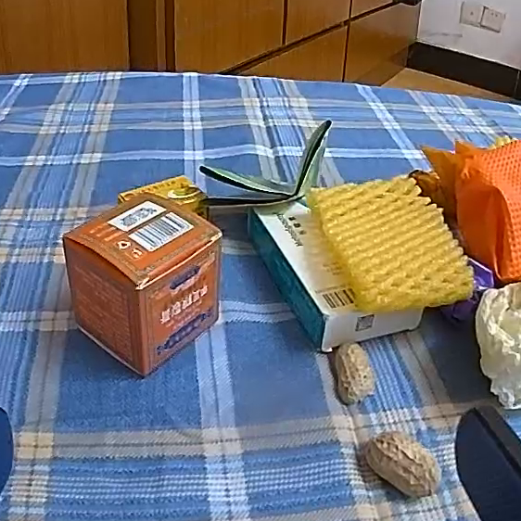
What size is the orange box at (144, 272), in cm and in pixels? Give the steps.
Actual span ≈ 6.1 cm
Edges: (101, 214), (194, 338)
Span in the image = √((194 - 101)² + (338 - 214)²) = 155 px
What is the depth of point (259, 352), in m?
0.229
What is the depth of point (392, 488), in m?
0.178
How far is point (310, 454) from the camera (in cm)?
18.9
